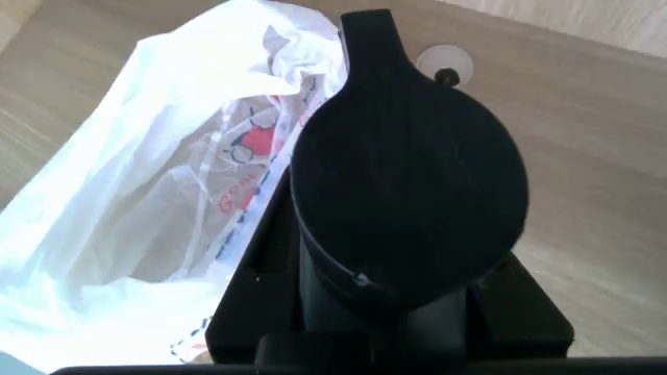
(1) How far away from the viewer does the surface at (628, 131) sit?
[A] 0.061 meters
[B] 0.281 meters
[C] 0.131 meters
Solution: B
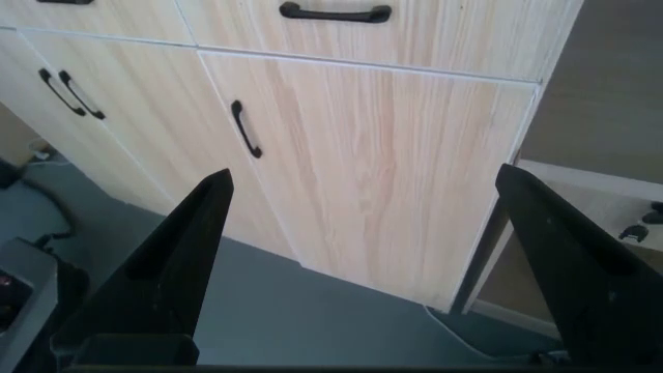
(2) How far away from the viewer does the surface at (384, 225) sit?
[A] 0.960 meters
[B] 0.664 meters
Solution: B
